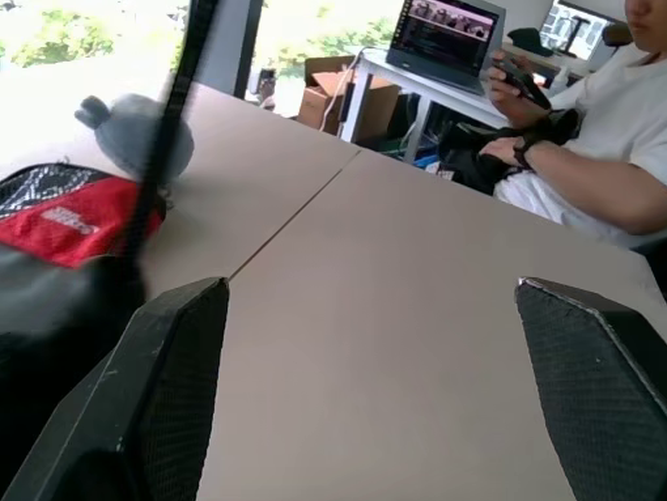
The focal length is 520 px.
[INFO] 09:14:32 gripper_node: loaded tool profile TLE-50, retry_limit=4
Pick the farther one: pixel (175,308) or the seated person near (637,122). seated person near (637,122)
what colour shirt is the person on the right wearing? The shirt is white.
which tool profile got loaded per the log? The log shows tool profile TLE-50.
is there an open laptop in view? Yes, at the top.
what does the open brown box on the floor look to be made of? It looks like cardboard.
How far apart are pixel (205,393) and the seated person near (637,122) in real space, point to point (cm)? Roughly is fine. 95
